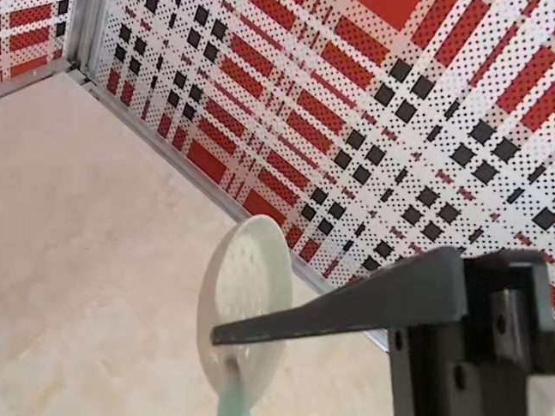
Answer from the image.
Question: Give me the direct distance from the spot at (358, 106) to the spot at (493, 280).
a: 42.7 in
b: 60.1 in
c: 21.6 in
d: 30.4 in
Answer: c

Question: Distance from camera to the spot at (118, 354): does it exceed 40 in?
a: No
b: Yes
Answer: a

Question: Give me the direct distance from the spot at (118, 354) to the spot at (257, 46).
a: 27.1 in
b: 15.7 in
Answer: b

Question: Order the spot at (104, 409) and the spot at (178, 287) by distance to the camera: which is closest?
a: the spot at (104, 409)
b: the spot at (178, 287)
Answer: a

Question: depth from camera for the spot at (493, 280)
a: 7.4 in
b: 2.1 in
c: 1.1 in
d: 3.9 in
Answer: a

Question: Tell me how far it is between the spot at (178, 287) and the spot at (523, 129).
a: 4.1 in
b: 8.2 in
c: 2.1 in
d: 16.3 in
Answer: d

